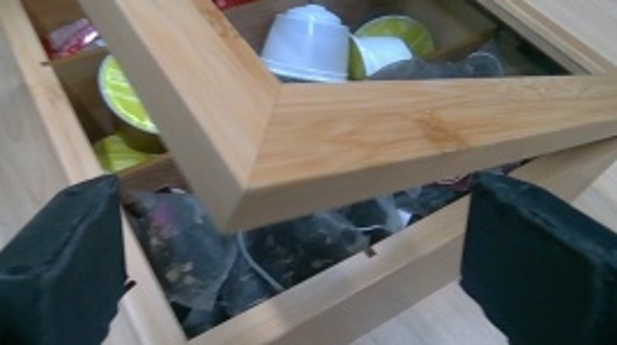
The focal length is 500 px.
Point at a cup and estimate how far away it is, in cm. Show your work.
Pixel: (307, 44)
Edge pixels: (265, 43), (348, 43)
Span in the image = 348 − 265 = 83 px
True span ≈ 4.1 cm
Depth = focal length × true span / span in the image = 500 × 4.1 / 83 = 24.7 cm
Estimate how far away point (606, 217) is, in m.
0.278
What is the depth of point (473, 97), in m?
0.161
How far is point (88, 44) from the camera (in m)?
0.261
